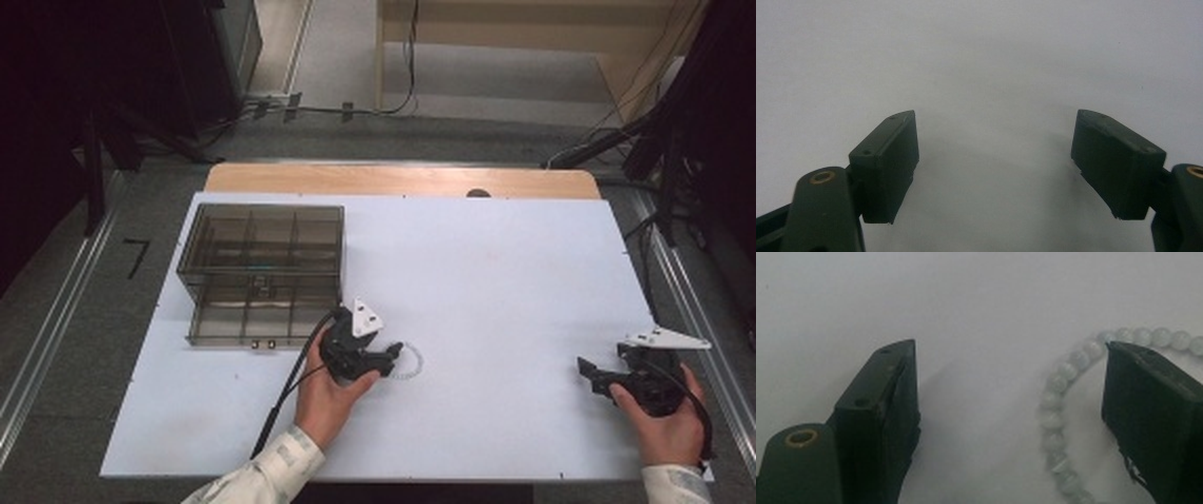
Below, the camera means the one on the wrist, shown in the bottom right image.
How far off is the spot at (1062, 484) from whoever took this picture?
Approximately 101 mm.
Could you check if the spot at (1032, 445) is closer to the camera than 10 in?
Yes.
